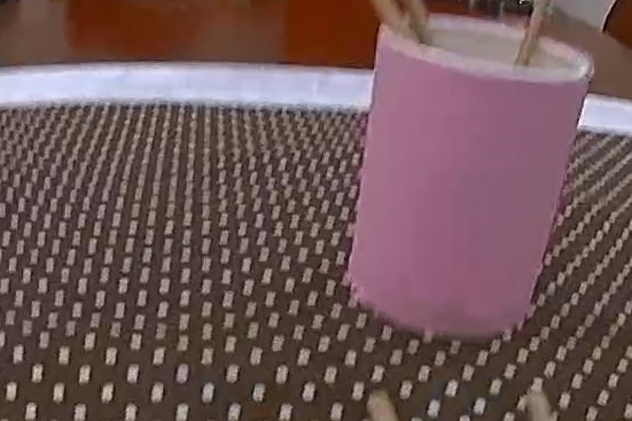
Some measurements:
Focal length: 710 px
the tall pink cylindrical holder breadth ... 7.1 centimetres.
